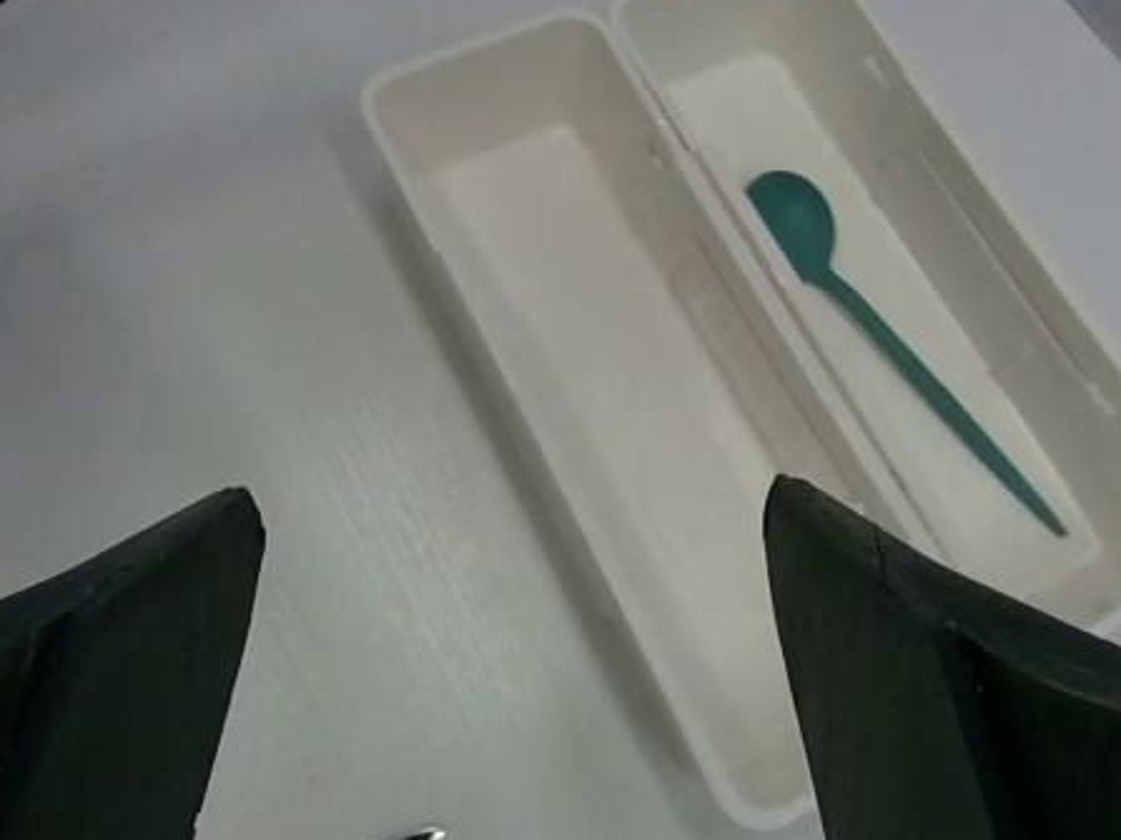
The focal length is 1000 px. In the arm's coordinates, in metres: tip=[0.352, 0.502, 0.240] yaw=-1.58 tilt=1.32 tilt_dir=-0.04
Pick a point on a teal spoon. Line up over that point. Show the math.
Teal spoon: at (894, 347)
Spot straight below the gripper: (476, 692)
Offset right in the picture ≈ 0.156 m
Offset up in the picture ≈ 0.123 m
Picture right, in the arm's axes = (cos(yaw), sin(yaw)) = (cos(-1.58), sin(-1.58)) = (-0.009, -1.000)
Picture up, in the arm's axes = (-sin(yaw), cos(yaw)) = (1.000, -0.009)
Move = offset right × picture right + offset up × picture up = 0.156 × (-0.009, -1.000) + 0.123 × (1.000, -0.009) = (0.122, -0.157) m
Goal = tip + move = (0.352, 0.502) + (0.122, -0.157) = (0.474, 0.345) m
Length of the move = √(0.122² + (-0.157)²) = 0.199 m
Lined up before moving (within 0.02 m)? 0.199 ≥ 0.02, so no
